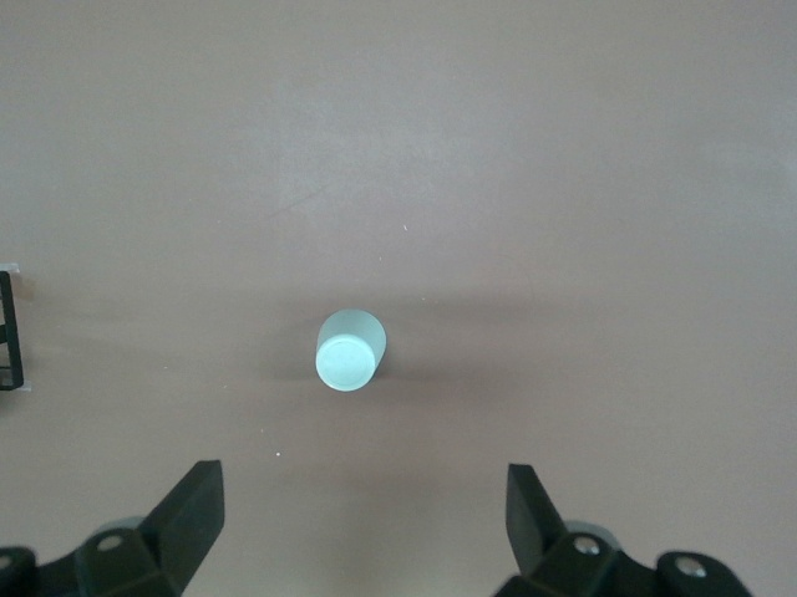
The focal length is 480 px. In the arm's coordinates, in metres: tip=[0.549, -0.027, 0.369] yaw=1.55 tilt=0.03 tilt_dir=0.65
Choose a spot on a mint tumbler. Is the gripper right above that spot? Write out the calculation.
Mint tumbler: pixel (350, 352)
Where the gripper would land: (382, 307)
Offset right in the picture ≈ -0.029 m
Offset up in the picture ≈ -0.028 m
Picture right, in the arm's axes = (cos(yaw), sin(yaw)) = (cos(1.55), sin(1.55)) = (0.021, 1.000)
Picture up, in the arm's axes = (-sin(yaw), cos(yaw)) = (-1.000, 0.021)
Move = offset right * picture right + offset up * picture up = -0.029 * (0.021, 1.000) + (-0.028) * (-1.000, 0.021) = (0.027, -0.030) m
New position = tip + move = (0.549, -0.027) + (0.027, -0.030) = (0.576, -0.057) m
Distance to move = sqrt(0.027^2 + (-0.030)^2) = 0.040 m
Lined up (within 0.02 m)? 0.040 >= 0.02, so no
